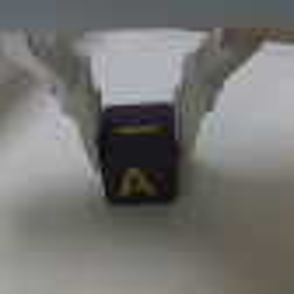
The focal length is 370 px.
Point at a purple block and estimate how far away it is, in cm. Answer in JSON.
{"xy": [138, 148], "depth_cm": 17.1}
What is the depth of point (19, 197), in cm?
19.7
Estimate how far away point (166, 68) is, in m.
0.258
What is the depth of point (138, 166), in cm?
17.4
